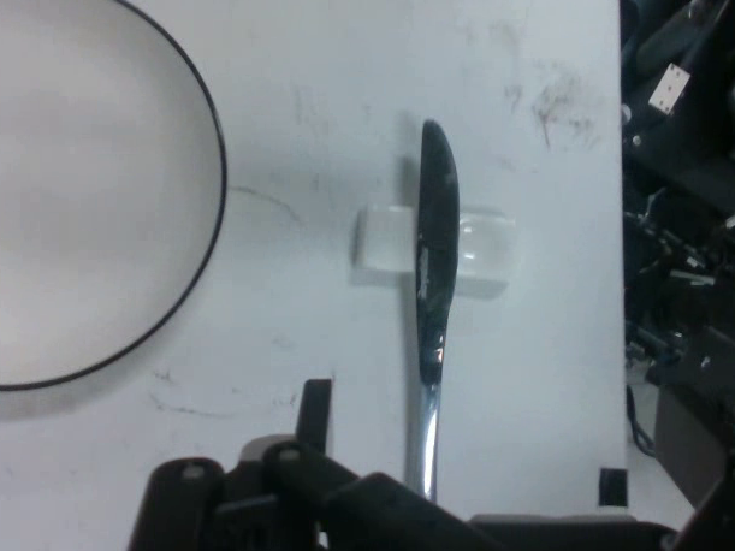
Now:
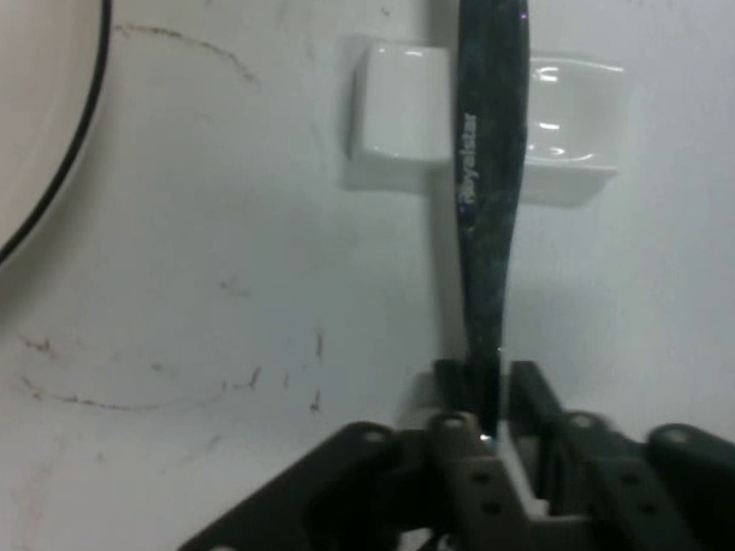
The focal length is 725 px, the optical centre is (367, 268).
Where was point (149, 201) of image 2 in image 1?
[233, 290]
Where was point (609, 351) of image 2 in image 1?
[508, 388]
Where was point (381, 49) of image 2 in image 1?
[375, 206]
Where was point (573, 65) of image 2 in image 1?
[483, 221]
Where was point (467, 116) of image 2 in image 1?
[423, 248]
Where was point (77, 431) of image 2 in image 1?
[184, 429]
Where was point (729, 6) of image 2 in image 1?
[582, 182]
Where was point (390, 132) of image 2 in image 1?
[379, 255]
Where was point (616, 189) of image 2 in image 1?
[513, 289]
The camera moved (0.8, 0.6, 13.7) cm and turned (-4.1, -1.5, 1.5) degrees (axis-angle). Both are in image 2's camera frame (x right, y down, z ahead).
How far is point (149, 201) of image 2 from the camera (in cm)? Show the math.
Same point in image 1: (233, 290)
Lens distortion: small
Corrected for the turn = (233, 290) rotated by (4.1, 1.5, -1.5) degrees = (252, 241)
Shift in x = 252 − 149 = 103 px
Pixels from centre = 252 − 367 = -115 px
Depth = (focal length × move right − pixels from centre × move ahead) / shift = (725 × 0.8 − (-115) × 13.7) / 103 = (580 − (-1575.5)) / 103 = 2155.5 / 103 = 20.9 cm
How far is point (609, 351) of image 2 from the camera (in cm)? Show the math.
Same point in image 1: (508, 388)
Lens distortion: small
Corrected for the turn = (508, 388) rotated by (4.1, 1.5, -1.5) degrees = (529, 332)
Shift in x = 529 − 609 = -80 px
Pixels from centre = 529 − 367 = 162 px
Depth = (focal length × move right − pixels from centre × move ahead) / shift = (725 × 0.8 − 162 × 13.7) / (-80) = (580 − 2219.4) / (-80) = -1639.4 / (-80) = 20.5 cm
